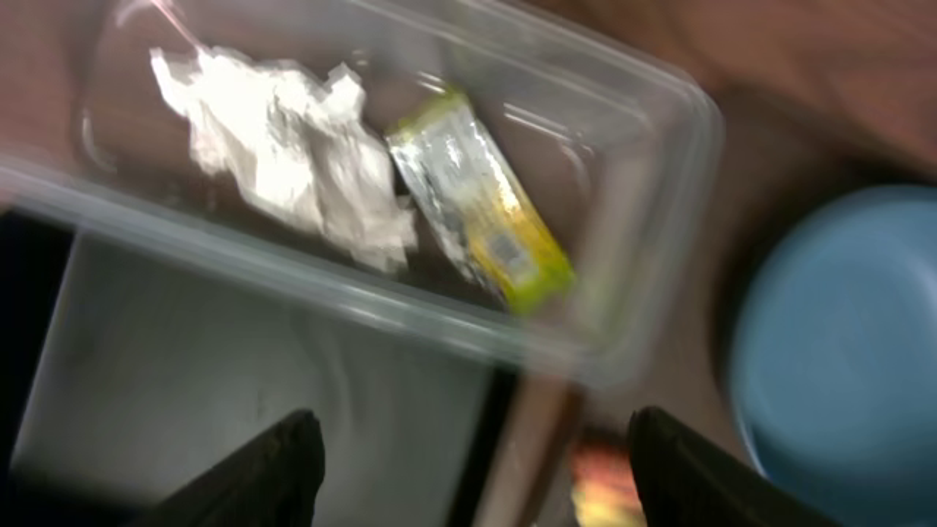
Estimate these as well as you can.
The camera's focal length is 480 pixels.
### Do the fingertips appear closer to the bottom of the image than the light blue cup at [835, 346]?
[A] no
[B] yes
[B] yes

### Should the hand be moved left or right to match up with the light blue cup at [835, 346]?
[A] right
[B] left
[A] right

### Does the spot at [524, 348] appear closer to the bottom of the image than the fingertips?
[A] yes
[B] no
[B] no

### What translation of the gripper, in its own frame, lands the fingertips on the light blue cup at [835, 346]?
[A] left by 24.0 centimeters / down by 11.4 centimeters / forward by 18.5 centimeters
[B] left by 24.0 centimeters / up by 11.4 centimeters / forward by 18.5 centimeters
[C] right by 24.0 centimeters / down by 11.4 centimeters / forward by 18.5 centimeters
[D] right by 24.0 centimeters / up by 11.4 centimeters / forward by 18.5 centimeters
[C] right by 24.0 centimeters / down by 11.4 centimeters / forward by 18.5 centimeters

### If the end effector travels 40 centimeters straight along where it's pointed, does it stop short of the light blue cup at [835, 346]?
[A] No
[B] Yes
[A] No

